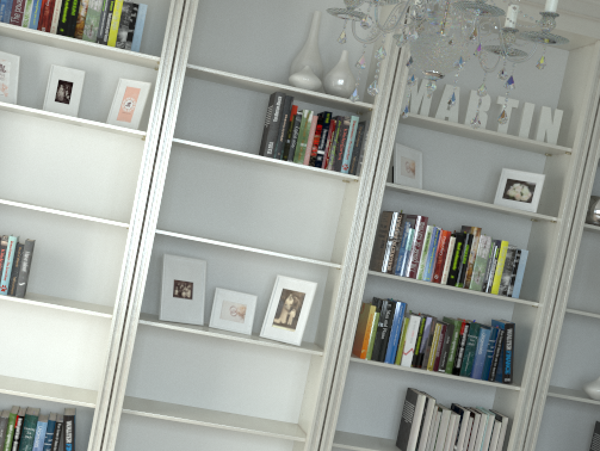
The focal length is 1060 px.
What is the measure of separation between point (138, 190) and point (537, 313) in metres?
1.94

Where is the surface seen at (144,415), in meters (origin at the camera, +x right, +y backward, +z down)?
(-0.70, -4.67, 0.85)

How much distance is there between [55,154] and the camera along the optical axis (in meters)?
4.89

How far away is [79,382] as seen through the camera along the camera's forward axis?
4941 mm

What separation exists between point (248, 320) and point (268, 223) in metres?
0.48

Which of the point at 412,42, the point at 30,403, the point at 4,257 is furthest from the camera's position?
the point at 30,403

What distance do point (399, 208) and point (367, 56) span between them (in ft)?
2.43

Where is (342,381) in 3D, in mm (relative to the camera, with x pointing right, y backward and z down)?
(195, -4788, 709)

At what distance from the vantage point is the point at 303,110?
476 centimetres

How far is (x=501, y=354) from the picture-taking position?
504cm

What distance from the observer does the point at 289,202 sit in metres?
5.10

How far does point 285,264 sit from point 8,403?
1.47m

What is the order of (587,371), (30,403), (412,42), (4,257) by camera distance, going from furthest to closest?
1. (587,371)
2. (30,403)
3. (4,257)
4. (412,42)

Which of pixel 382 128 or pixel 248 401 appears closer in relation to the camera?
pixel 382 128

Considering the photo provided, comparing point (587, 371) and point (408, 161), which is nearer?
point (408, 161)

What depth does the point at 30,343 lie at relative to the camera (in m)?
4.89

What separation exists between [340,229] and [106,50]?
136cm

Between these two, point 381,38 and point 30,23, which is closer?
point 30,23

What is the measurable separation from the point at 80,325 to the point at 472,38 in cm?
293

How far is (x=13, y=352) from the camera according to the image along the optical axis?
4.88 m

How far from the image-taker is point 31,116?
4865 millimetres

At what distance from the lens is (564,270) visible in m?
4.97

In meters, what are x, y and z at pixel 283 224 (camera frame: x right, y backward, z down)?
(-0.08, -5.10, 0.00)
